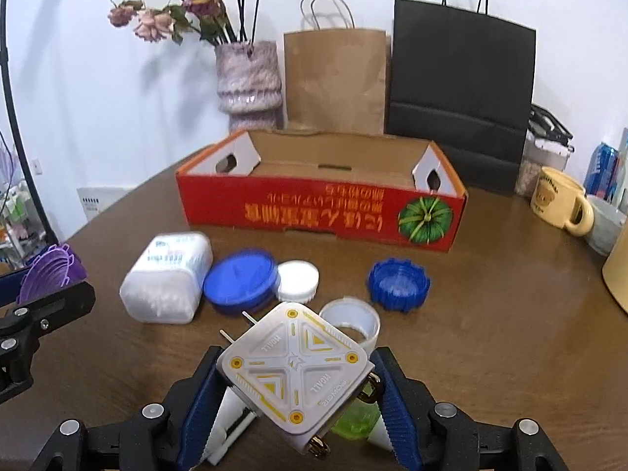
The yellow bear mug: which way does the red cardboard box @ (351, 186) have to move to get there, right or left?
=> right
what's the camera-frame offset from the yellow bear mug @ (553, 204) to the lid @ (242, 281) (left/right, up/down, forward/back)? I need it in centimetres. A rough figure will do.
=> left: 46 cm; down: 12 cm; back: 11 cm
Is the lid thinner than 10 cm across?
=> yes
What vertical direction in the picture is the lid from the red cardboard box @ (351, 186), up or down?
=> down
